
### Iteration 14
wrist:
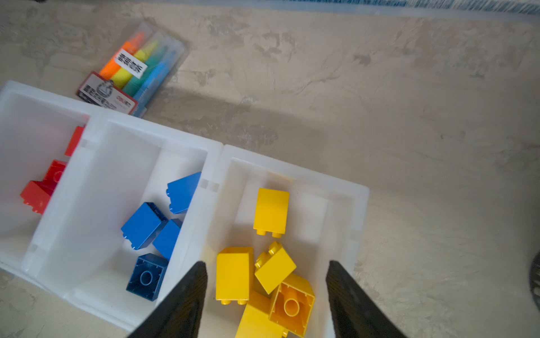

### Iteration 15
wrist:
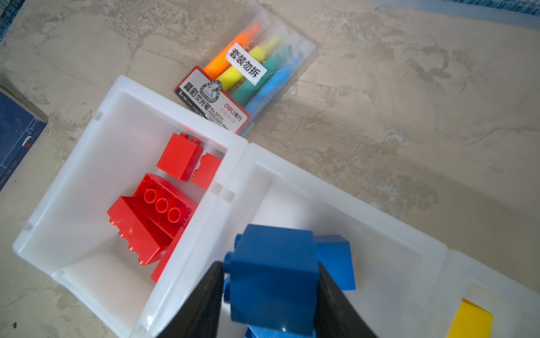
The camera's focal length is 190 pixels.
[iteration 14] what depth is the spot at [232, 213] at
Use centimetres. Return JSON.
{"estimate_cm": 20.4}
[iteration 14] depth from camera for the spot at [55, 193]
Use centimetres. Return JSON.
{"estimate_cm": 16.5}
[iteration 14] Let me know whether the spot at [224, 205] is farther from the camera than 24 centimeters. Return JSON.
{"estimate": false}
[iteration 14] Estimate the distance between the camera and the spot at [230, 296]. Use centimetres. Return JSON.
{"estimate_cm": 17.7}
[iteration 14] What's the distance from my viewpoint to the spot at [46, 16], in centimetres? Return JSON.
{"estimate_cm": 32.1}
